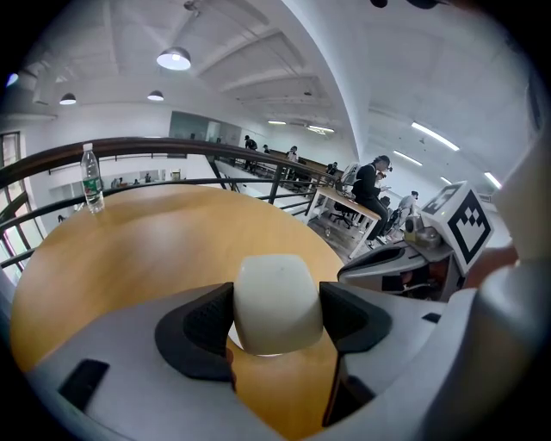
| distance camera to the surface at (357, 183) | 1870 mm. |
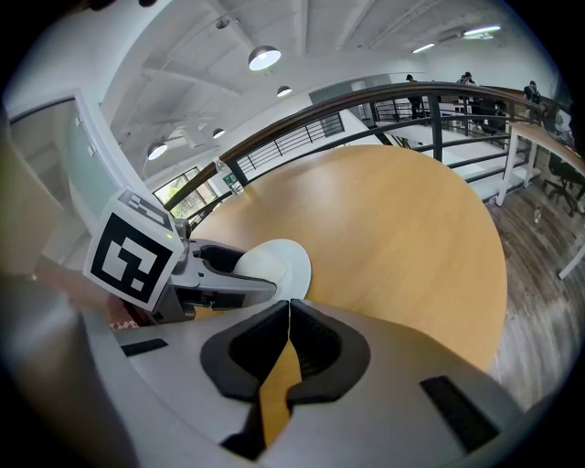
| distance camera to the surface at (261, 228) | 317 mm. |
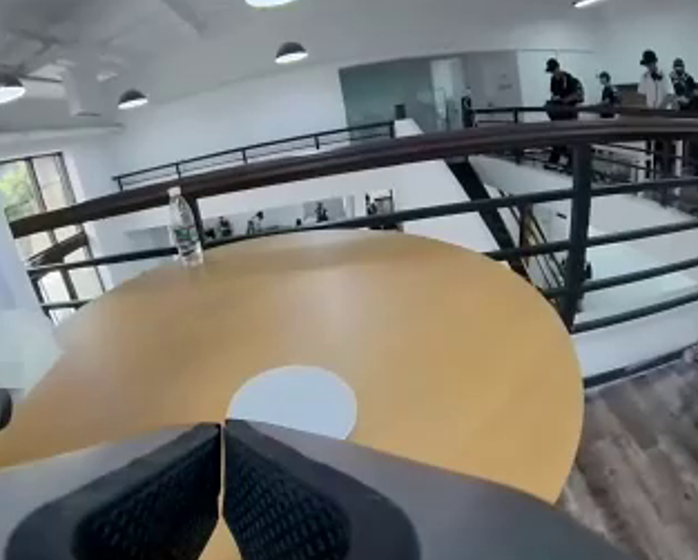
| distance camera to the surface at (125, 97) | 4385 mm. |
